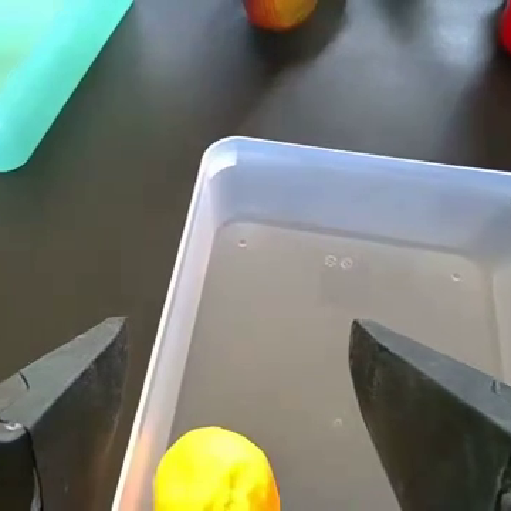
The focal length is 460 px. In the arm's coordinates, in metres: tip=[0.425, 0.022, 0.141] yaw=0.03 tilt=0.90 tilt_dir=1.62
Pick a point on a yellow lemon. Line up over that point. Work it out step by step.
Yellow lemon: pixel (217, 470)
Going straight down, the gripper lands at: (225, 433)
Gap right in the picture ≈ -0.004 m
Gap up in the picture ≈ -0.016 m
Picture right, in the arm's axes = (cos(yaw), sin(yaw)) = (cos(0.03), sin(0.03)) = (1.000, 0.030)
Picture up, in the arm's axes = (-sin(yaw), cos(yaw)) = (-0.030, 1.000)
Move = gap right * picture right + gap up * picture up = -0.004 * (1.000, 0.030) + (-0.016) * (-0.030, 1.000) = (-0.004, -0.016) m
Goal = tip + move = (0.425, 0.022) + (-0.004, -0.016) = (0.421, 0.006) m
Length of the move = sqrt((-0.004)^2 + (-0.016)^2) = 0.016 m
Lined up to begin with (within 0.02 m)? 0.016 < 0.02, so yes
